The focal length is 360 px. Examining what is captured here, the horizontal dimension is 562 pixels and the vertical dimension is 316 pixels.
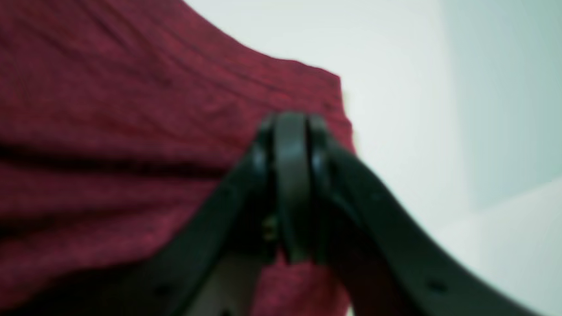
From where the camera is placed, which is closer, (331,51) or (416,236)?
(416,236)

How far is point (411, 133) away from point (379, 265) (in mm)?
113

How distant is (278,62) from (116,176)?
0.262 ft

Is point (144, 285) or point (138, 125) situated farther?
point (138, 125)

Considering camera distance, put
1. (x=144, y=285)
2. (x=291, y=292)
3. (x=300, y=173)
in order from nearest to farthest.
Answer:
(x=144, y=285) < (x=300, y=173) < (x=291, y=292)

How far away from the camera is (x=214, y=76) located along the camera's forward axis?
5.86 inches

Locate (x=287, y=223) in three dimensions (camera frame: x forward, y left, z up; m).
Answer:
(0.092, -0.002, -0.017)

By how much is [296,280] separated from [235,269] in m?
0.064

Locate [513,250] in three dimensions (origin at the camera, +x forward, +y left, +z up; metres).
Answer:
(0.162, -0.112, -0.045)

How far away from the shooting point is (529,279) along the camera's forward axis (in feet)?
0.527

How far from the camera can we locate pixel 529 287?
0.523 feet

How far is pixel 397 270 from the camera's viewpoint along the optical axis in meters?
0.060

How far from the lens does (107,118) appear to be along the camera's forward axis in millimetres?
134

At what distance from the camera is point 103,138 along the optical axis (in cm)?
13.1

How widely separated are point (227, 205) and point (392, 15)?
0.482 feet

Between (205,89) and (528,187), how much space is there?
165 millimetres

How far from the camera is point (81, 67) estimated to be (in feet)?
0.451

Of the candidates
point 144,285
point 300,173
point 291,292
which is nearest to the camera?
point 144,285

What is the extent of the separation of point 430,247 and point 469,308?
1.5 centimetres

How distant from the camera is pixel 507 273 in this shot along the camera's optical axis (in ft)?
0.520

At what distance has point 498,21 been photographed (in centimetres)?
19.7

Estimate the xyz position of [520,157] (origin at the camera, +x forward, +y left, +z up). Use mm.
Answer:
(177, -125, 1)

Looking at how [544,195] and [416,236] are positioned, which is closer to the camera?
[416,236]
